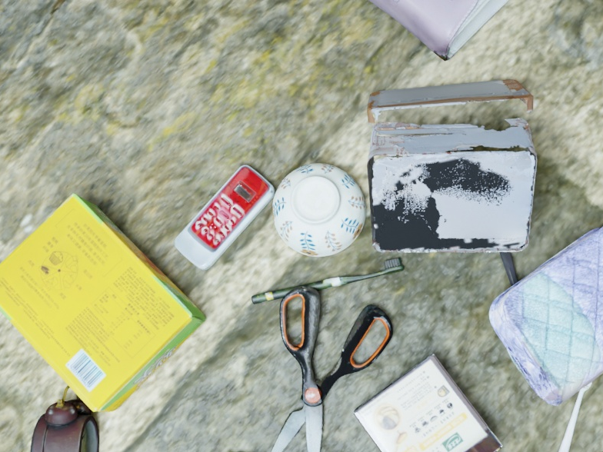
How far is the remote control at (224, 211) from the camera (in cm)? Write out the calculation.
Opposite edges: (263, 176), (188, 260)
True span across the view: about 13.7 cm
Span in pixels = sqrt((263 - 188)^2 + (260 - 176)^2) = 113 px
Focal length: about 710 px
Distance from the camera = focal length * true span / span in pixels = 710 * 13.7 / 113 = 86.1 cm
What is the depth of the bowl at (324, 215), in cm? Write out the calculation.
Opposite edges: (318, 162), (318, 257)
True span across the view: about 11.1 cm
Span in pixels = 257 - 162 = 95 px
Distance from the camera = focal length * true span / span in pixels = 710 * 11.1 / 95 = 83.0 cm
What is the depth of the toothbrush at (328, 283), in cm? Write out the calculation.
Opposite edges: (252, 302), (402, 263)
True span across the view: about 18.5 cm
Span in pixels = sqrt((402 - 252)^2 + (302 - 263)^2) = 155 px
Distance from the camera = focal length * true span / span in pixels = 710 * 18.5 / 155 = 84.7 cm
